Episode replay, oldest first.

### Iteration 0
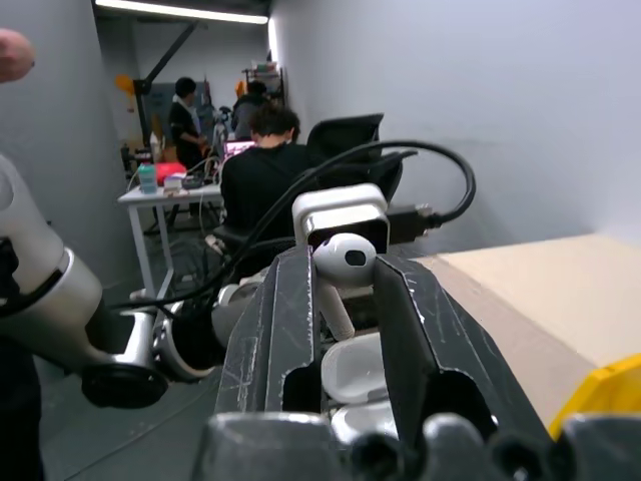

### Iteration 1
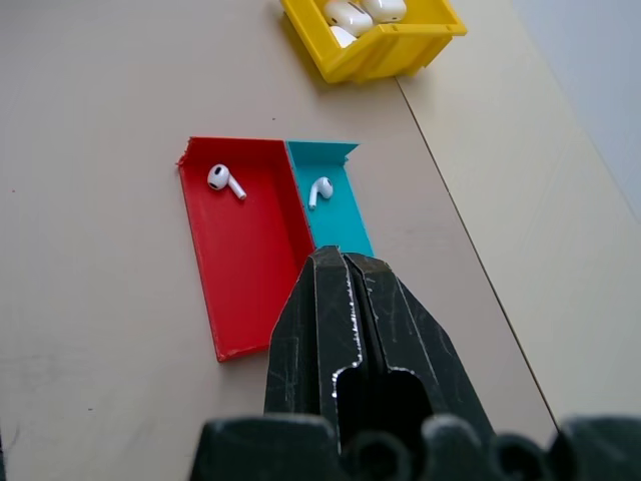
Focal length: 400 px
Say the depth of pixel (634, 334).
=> 47.2 centimeters
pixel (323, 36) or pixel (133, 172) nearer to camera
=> pixel (133, 172)
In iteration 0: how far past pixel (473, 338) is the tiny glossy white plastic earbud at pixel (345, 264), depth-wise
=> 3.5 centimeters
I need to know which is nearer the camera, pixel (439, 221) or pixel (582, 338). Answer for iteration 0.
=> pixel (439, 221)
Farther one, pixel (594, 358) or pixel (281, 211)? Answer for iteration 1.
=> pixel (594, 358)
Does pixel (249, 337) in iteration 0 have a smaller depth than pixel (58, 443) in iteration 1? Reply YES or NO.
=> YES
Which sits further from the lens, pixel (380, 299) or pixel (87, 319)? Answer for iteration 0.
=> pixel (87, 319)
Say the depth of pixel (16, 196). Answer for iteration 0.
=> 22.7 centimeters
